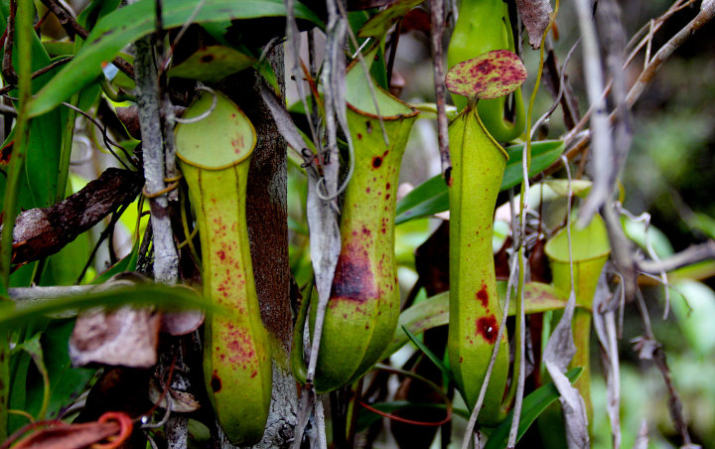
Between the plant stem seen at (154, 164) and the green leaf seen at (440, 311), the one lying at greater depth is the green leaf.
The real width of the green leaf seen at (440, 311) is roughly 1.6 cm.
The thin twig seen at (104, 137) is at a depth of 29.1 cm.
